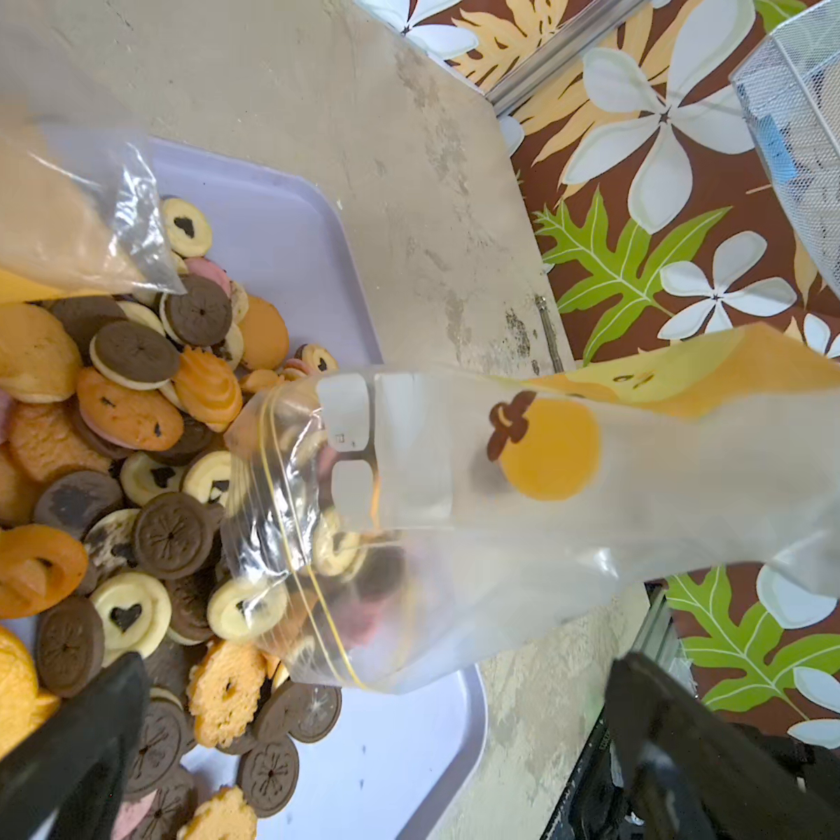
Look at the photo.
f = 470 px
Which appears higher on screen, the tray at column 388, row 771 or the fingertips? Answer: the fingertips
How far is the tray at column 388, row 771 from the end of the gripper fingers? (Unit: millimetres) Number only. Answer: 218
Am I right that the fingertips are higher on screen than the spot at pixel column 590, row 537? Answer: no
